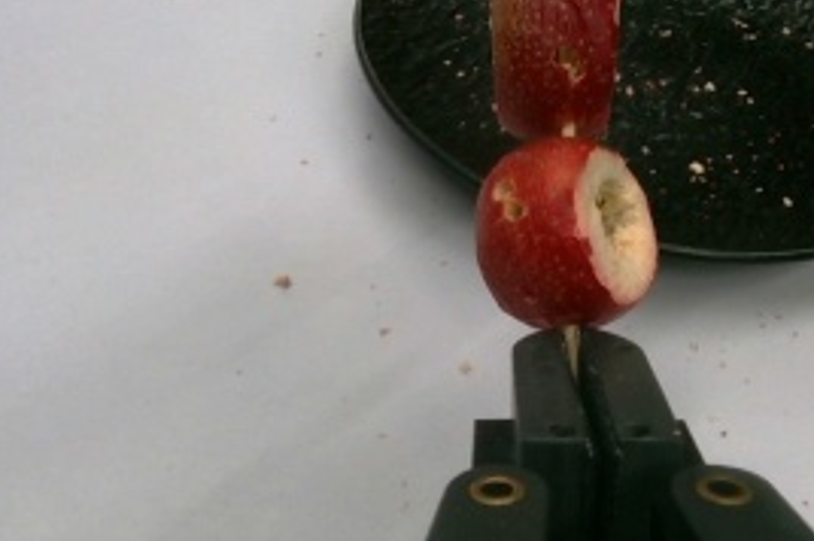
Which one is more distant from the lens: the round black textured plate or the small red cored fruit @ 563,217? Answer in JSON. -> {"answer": "round black textured plate"}
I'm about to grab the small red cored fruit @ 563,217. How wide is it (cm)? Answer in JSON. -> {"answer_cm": 2.4}
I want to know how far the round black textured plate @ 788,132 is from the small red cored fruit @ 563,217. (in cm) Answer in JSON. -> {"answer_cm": 17.6}
